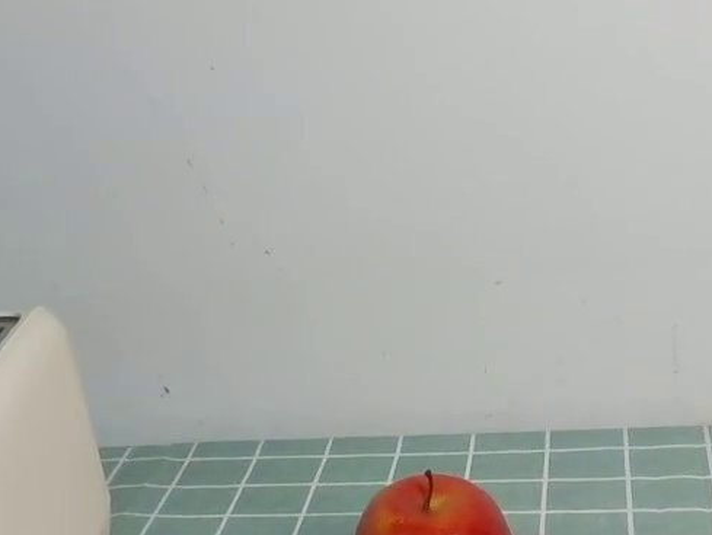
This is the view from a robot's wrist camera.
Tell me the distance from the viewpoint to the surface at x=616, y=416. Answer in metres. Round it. 0.87 m.
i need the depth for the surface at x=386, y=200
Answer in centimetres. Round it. 85 cm.
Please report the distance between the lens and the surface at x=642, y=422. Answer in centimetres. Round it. 87 cm.
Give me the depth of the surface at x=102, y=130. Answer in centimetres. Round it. 86 cm.
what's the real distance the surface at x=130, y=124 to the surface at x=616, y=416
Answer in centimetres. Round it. 37 cm.
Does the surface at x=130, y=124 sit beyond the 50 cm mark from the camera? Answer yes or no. Yes.
